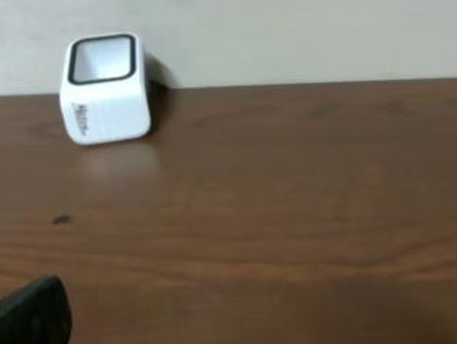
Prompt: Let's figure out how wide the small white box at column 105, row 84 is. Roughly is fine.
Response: 9 cm

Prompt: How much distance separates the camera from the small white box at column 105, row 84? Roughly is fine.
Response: 47 cm

